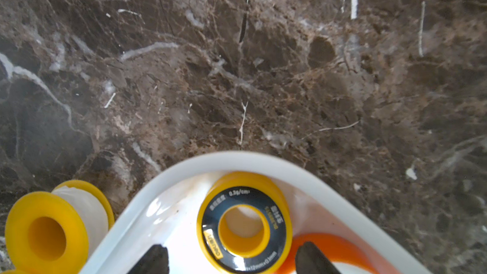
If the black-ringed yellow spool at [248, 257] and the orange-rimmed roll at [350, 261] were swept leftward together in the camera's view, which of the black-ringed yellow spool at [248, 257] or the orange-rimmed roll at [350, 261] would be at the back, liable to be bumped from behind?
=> the orange-rimmed roll
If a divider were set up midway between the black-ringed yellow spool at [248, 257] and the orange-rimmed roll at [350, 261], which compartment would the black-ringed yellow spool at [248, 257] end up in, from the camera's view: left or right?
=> left
